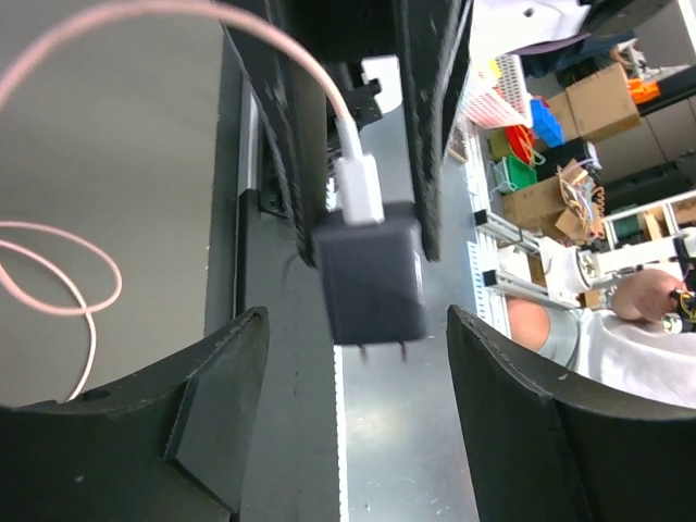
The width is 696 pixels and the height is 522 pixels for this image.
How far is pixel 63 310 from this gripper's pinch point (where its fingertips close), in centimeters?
26.1

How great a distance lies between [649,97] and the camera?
3.681 meters

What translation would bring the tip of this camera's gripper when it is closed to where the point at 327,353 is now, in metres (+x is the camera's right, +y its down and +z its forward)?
(-0.029, 0.083, 0.321)

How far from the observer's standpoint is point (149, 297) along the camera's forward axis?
35.3cm

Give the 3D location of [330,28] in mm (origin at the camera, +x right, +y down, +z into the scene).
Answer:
(-8, -75, 136)

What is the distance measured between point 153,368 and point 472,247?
764 mm

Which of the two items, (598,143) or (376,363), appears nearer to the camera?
(376,363)

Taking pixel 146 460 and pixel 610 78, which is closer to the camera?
pixel 146 460

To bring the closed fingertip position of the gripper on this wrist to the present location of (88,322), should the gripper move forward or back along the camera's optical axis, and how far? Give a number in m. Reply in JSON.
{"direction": "forward", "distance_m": 0.165}

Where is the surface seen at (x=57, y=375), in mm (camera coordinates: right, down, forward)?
(-206, 79, 292)

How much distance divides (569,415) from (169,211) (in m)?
0.387

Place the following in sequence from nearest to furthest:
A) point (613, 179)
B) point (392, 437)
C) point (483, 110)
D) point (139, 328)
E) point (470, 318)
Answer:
1. point (470, 318)
2. point (139, 328)
3. point (392, 437)
4. point (483, 110)
5. point (613, 179)

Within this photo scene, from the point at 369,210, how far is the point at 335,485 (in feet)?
1.330

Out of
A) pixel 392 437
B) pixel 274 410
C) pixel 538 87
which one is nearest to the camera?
pixel 274 410

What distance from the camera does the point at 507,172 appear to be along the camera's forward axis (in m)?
3.138

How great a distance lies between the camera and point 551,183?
9.735 ft

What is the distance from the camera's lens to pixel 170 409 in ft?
0.244

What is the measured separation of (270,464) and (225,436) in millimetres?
323

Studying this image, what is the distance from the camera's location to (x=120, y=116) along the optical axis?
37.4 cm

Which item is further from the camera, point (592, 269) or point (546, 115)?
point (546, 115)

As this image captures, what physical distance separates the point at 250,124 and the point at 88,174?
0.188 meters

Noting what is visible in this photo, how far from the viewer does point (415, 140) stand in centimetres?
10.5

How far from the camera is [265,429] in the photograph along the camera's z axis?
1.294 feet

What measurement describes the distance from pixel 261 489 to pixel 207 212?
262mm

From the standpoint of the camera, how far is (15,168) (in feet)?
1.004

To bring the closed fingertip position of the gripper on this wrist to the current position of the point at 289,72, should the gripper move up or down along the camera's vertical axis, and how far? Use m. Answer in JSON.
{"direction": "up", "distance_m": 0.065}

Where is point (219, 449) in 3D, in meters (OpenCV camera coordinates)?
(-0.031, 0.044, 0.098)
